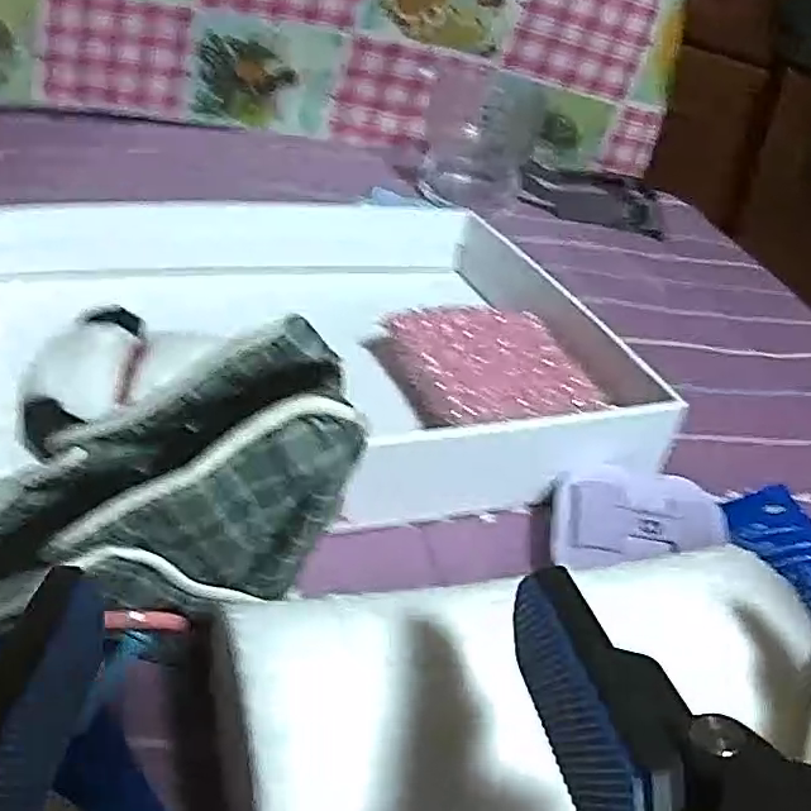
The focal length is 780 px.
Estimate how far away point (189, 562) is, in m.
0.16
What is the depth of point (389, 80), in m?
0.60
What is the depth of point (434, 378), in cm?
30.0
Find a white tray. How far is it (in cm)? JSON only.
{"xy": [199, 267], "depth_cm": 39.6}
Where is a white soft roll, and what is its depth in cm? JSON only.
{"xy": [396, 792], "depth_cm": 12.4}
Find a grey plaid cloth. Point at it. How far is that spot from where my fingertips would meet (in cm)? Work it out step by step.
Where the fingertips would meet: pixel (303, 580), depth ≈ 13.1 cm
Grey plaid cloth: pixel (199, 496), depth ≈ 15.2 cm
Forward = object depth - fingertip depth = 15.2 - 13.1 = 2.1 cm
Right of the fingertips ≈ -2.1 cm
Down from the fingertips ≈ -1.1 cm
Total distance = √(forward² + right² + down²) = √(2.1² + (-2.1)² + (-1.1)²) = 3.2 cm
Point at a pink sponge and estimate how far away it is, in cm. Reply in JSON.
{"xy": [473, 365], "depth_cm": 30.7}
